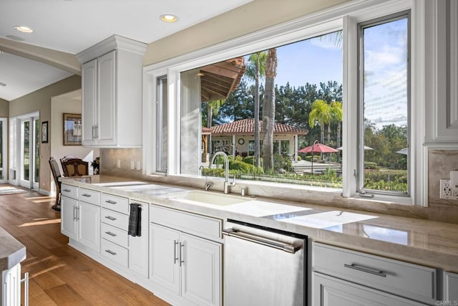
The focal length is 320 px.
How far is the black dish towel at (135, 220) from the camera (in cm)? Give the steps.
Endpoints: (135, 203), (134, 236)
Physical span ≈ 29.9 cm
Apparent span = sqrt((135 - 134)^2 + (236 - 203)^2) = 33 px
Depth = focal length * physical span / apparent span = 320 * 29.9 / 33 = 289.9 cm
